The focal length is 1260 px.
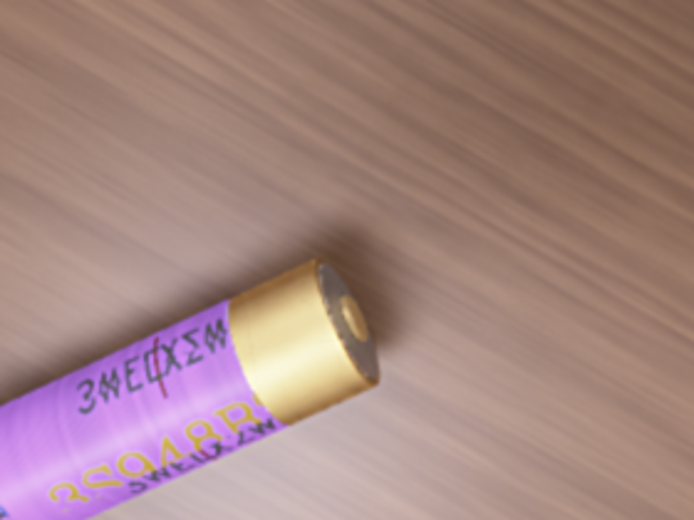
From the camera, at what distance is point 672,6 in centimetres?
18.4

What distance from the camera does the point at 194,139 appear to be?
0.198 meters

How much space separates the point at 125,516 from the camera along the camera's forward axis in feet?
0.690

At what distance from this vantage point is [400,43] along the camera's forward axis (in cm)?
19.1

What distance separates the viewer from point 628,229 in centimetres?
19.1

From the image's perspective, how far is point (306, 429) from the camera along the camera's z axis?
20.4 cm
